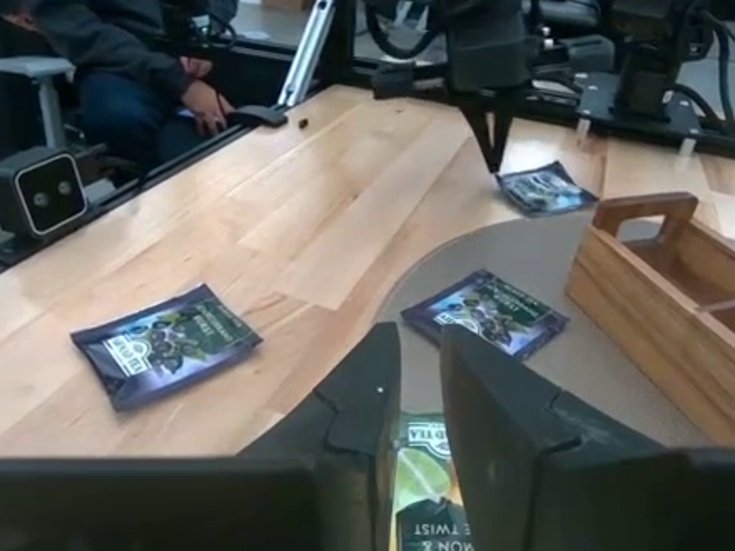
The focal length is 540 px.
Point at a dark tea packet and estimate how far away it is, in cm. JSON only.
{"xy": [154, 351], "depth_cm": 26.8}
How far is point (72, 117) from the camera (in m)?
1.37
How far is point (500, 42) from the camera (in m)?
0.36
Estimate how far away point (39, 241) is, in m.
0.34
